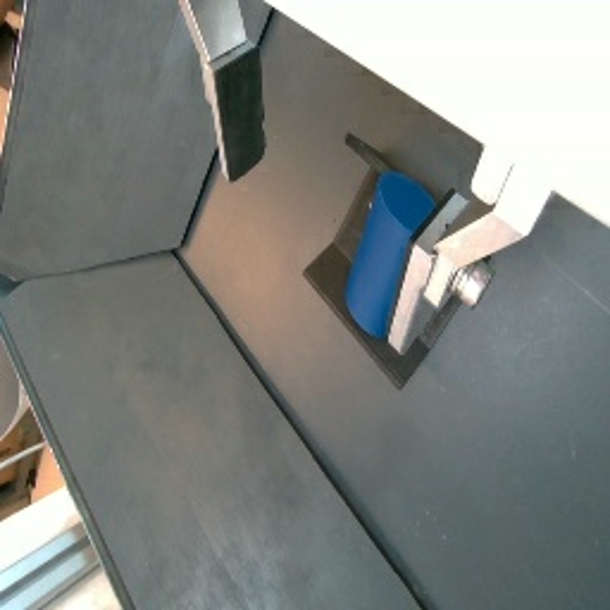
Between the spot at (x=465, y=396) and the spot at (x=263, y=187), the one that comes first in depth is the spot at (x=465, y=396).
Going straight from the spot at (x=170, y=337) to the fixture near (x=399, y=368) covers 11 inches.
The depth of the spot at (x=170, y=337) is 18 inches.
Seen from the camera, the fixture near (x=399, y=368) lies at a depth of 12 inches.
